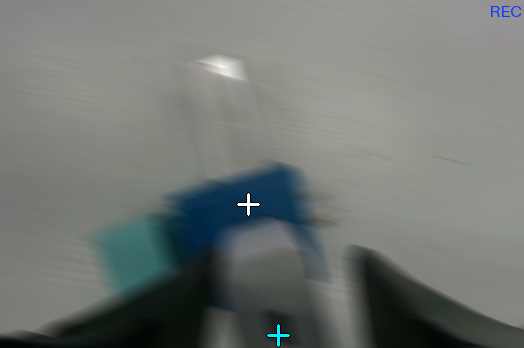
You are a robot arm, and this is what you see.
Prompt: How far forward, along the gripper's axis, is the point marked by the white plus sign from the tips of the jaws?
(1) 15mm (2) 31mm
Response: (2)

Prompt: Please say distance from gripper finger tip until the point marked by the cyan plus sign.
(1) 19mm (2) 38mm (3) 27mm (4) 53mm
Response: (2)

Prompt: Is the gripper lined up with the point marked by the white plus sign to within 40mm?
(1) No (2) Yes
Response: (2)

